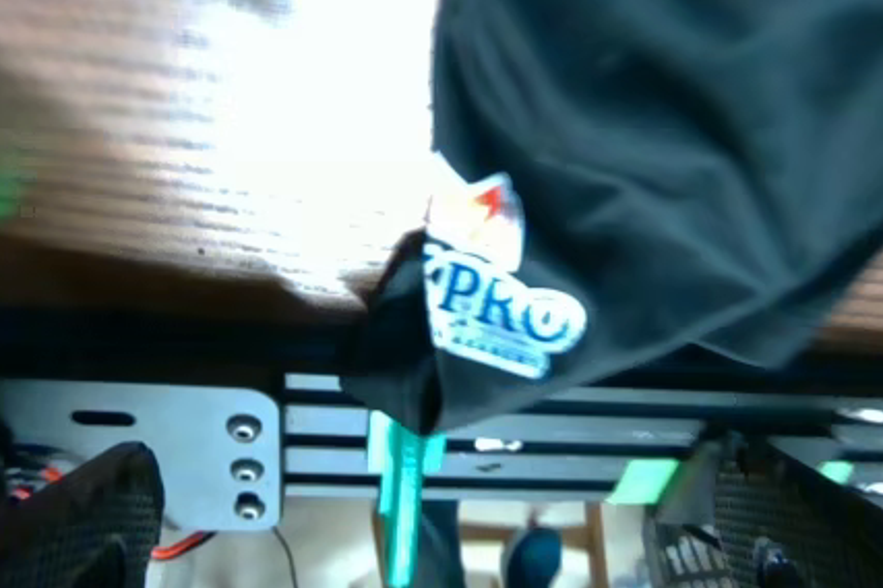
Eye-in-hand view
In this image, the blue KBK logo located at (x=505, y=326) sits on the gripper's right.
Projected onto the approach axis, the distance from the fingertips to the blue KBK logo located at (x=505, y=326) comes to 2.7 inches.
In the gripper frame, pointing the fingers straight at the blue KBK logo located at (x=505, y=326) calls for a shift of 0.7 inches right and 0.8 inches down.
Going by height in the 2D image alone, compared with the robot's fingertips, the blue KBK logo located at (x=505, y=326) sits higher.
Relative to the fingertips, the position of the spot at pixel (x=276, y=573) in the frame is lower.
